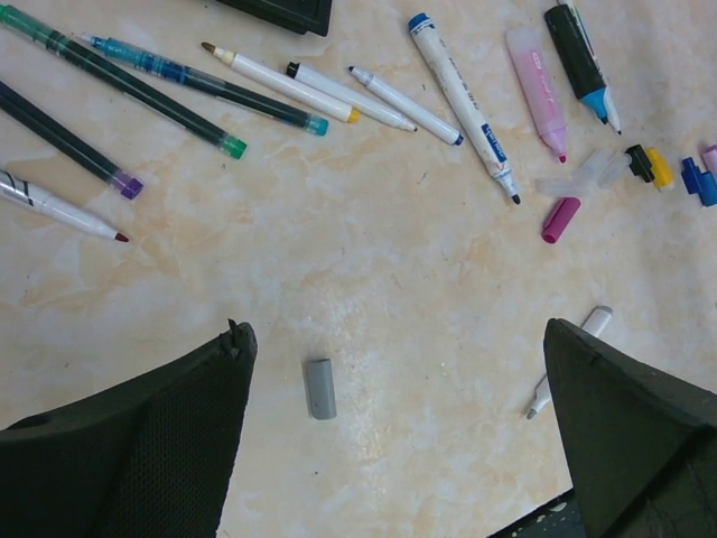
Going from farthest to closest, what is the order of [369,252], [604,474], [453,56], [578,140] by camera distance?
1. [578,140]
2. [453,56]
3. [369,252]
4. [604,474]

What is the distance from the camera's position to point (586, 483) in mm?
110

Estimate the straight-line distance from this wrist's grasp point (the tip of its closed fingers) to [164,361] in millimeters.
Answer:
137

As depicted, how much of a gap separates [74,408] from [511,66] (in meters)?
0.355

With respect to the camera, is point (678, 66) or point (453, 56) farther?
point (678, 66)

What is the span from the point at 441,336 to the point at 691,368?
0.877 feet

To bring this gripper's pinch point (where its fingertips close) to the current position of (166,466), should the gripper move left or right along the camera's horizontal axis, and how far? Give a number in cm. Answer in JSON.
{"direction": "left", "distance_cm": 5.0}

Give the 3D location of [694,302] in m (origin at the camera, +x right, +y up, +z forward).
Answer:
(0.307, -0.030, 0.414)

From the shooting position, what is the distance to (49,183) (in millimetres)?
224

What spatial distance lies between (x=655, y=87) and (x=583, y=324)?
250mm

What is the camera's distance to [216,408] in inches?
4.69

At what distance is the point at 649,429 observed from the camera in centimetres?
8.1

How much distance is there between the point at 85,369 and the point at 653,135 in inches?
18.28

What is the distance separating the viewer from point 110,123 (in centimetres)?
23.7

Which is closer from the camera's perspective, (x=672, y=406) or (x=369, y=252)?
(x=672, y=406)

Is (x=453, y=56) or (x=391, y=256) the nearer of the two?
(x=391, y=256)

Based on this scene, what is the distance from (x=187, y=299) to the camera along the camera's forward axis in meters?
0.242

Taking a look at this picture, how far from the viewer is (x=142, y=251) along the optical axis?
236mm

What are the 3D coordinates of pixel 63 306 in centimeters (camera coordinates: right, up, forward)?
(-12.7, -1.6, 22.1)

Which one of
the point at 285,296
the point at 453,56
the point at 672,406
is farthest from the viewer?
the point at 453,56

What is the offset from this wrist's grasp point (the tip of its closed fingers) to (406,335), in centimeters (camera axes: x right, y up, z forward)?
(1.5, -2.0, 14.0)

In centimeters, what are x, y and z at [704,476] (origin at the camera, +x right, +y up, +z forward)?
(5.1, -3.1, 6.6)

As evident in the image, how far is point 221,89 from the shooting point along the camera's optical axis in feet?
0.828

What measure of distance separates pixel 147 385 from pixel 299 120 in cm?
19.9

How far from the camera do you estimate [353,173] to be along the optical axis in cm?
28.6

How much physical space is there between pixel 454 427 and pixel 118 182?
0.743ft

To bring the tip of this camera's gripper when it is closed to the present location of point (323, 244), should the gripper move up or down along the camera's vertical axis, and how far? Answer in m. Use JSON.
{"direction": "up", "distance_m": 0.033}
